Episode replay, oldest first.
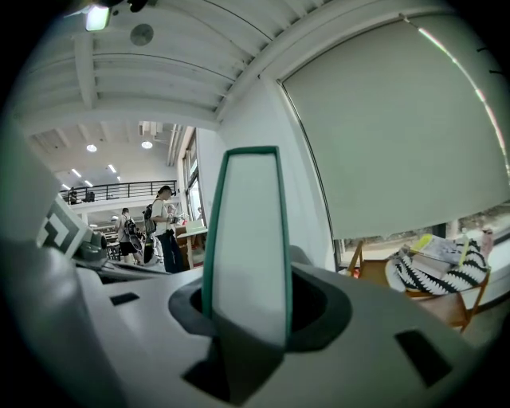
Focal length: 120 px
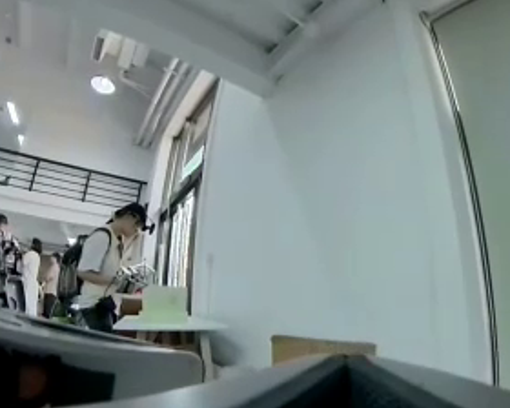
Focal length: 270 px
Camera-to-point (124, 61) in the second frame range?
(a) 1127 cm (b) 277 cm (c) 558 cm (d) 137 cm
c
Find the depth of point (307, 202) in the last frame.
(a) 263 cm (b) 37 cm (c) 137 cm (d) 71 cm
c
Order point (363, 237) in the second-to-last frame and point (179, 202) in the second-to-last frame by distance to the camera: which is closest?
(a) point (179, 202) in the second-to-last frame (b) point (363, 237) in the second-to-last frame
b
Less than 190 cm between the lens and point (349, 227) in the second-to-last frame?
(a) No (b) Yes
b
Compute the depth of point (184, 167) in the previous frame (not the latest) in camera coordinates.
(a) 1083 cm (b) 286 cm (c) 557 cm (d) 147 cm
c
